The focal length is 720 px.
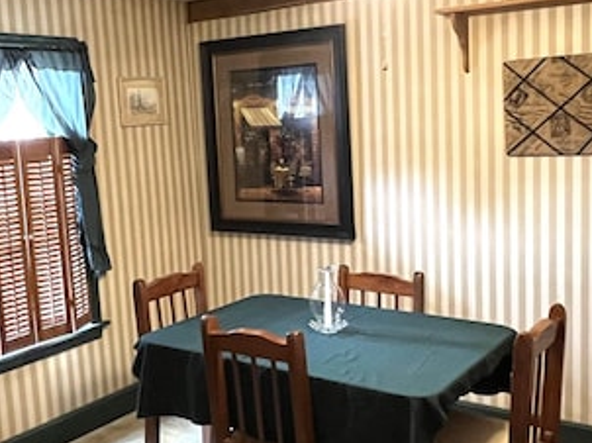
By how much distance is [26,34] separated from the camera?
342 cm

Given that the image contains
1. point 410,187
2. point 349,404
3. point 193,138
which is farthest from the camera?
point 193,138

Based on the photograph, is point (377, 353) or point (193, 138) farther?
point (193, 138)

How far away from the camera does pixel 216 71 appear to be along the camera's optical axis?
13.8 ft

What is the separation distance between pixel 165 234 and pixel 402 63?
5.58 feet

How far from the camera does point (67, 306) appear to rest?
3.71 meters

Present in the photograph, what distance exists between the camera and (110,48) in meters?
3.84

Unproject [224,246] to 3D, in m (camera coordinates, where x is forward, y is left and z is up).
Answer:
(4.41, 0.44, -0.15)

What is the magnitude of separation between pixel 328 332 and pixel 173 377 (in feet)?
1.96

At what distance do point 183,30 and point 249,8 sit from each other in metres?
0.51

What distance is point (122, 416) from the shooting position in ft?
13.1

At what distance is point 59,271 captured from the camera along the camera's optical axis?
12.0 feet

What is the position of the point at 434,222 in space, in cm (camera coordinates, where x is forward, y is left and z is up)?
(357, -69, 0)

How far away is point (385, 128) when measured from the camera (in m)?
3.66

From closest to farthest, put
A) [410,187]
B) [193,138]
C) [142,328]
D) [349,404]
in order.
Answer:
[349,404]
[142,328]
[410,187]
[193,138]

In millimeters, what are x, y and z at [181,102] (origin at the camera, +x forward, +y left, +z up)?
(4269, 686, 712)

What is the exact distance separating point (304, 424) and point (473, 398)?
1.73 meters

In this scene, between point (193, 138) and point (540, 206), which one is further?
point (193, 138)

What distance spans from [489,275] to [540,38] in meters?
1.12

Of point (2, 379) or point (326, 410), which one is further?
point (2, 379)

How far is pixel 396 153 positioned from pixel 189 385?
1652mm

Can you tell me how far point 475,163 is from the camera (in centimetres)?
339

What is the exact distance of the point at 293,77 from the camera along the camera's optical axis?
392 cm
